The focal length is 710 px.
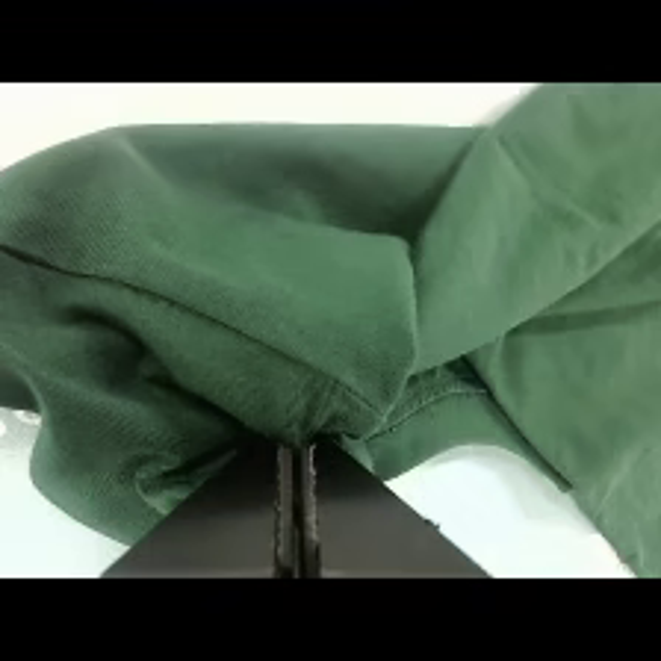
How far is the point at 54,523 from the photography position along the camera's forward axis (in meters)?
0.20

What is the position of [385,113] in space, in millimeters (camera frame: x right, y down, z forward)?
(26, -79, 244)

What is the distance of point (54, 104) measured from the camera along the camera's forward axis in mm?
183

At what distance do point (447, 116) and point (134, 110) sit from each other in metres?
0.12

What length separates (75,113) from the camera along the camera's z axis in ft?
0.61

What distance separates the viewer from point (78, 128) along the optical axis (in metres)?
0.19

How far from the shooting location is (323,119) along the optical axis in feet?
0.75

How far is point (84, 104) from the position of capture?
0.19 metres

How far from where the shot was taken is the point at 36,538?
0.665ft

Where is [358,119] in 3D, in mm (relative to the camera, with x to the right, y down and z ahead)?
(17, -75, 238)

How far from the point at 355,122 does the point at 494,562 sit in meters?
0.21

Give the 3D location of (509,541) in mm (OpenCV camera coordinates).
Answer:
(94, 94, 332)

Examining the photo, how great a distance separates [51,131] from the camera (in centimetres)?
18.3

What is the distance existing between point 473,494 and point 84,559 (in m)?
0.17

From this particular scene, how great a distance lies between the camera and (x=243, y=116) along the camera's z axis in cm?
21.4
